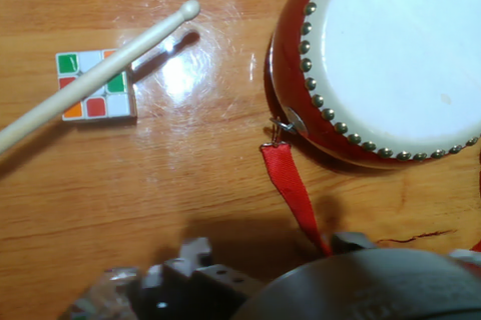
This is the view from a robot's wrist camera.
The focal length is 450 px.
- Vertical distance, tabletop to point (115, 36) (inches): 0
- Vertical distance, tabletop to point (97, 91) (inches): 2
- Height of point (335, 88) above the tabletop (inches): 4
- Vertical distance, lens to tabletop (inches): 17
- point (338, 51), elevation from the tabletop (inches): 4
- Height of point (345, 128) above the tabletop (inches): 4
